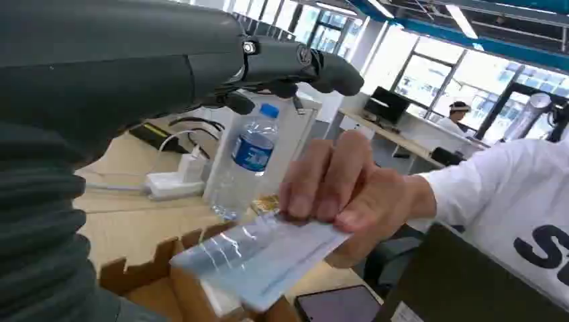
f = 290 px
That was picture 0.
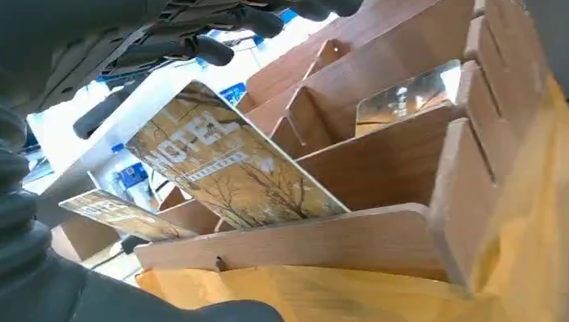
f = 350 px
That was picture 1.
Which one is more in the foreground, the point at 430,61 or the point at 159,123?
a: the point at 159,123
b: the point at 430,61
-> a
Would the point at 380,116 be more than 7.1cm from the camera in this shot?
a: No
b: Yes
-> b
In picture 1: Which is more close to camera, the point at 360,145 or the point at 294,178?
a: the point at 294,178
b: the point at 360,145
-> a
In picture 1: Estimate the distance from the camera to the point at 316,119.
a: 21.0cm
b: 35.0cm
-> a
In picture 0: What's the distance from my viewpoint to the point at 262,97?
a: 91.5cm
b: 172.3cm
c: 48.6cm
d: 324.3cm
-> c
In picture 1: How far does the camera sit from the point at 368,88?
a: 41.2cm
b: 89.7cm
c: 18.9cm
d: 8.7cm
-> c
